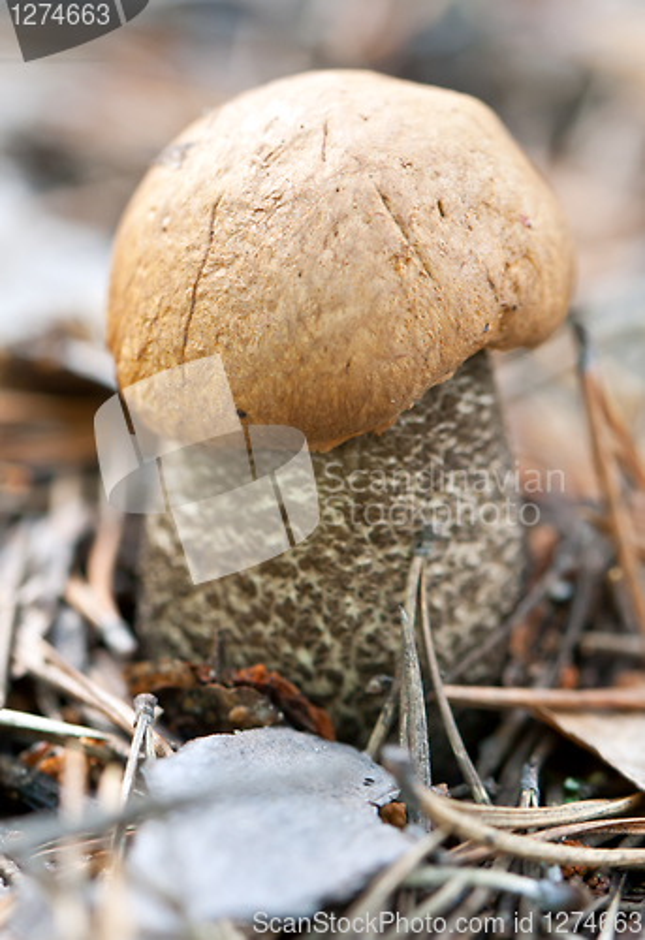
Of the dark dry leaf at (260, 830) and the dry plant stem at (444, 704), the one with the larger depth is the dry plant stem.
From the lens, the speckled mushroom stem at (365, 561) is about 5.0 in away.
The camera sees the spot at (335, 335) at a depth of 4.2 in.
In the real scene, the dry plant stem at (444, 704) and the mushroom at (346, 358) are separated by 1.8 in, point to point.
